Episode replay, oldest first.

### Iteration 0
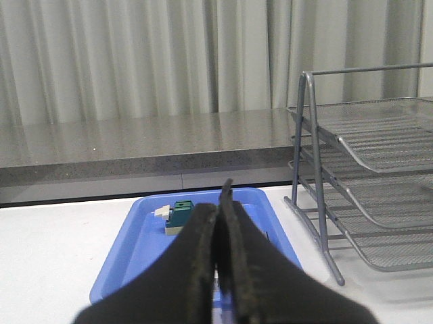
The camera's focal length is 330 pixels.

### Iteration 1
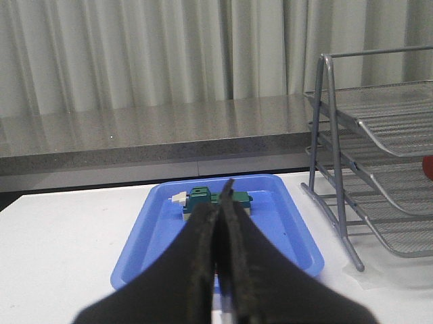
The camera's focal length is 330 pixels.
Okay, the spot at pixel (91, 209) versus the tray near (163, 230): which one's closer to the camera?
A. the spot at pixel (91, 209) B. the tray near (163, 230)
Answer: B
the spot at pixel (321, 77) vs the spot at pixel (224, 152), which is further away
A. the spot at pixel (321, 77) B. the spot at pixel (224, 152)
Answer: B
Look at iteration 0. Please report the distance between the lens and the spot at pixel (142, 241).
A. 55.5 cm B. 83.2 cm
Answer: A
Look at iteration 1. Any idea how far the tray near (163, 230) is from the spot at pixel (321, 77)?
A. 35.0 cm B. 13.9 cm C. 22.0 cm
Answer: A
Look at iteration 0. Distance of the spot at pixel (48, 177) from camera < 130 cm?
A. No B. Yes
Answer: B
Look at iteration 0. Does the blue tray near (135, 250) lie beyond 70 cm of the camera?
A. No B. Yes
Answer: A
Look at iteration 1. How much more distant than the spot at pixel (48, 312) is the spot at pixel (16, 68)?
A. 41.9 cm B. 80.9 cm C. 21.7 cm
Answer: B
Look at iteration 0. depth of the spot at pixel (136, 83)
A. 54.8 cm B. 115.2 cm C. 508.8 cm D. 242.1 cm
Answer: B
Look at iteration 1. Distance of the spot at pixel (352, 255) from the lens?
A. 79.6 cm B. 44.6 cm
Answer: B
